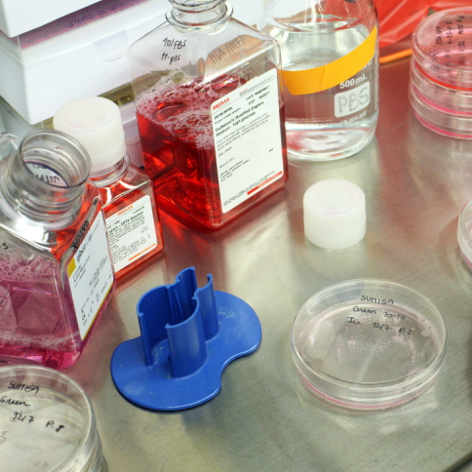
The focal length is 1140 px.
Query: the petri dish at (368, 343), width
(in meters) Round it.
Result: 0.10 metres.
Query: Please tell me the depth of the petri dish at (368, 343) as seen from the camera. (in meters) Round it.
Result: 0.72 metres.
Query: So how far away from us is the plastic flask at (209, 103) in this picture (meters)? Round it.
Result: 0.75 metres.
